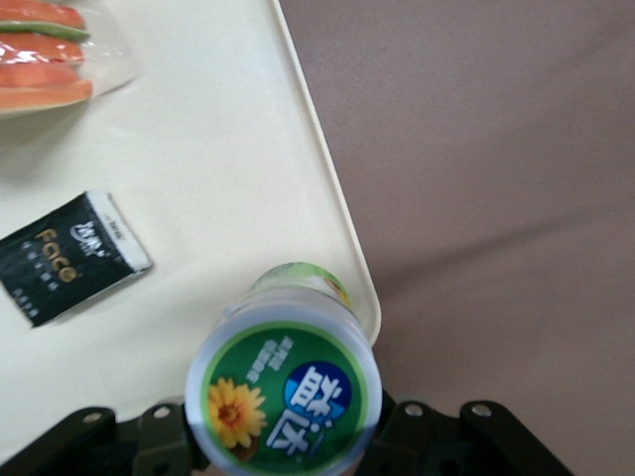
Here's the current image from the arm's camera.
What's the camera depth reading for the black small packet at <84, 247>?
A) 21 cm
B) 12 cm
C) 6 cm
A
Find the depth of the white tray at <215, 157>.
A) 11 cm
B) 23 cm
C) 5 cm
B
